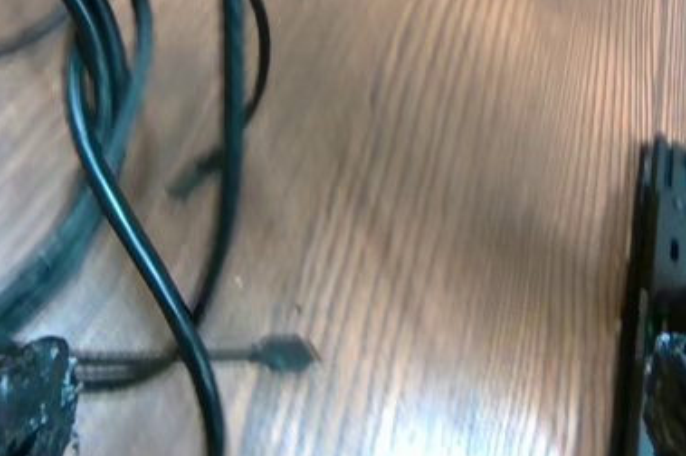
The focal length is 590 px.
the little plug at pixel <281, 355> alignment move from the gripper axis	left 4.2 centimeters and down 13.7 centimeters
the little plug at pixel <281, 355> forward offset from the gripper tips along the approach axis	14.6 centimeters
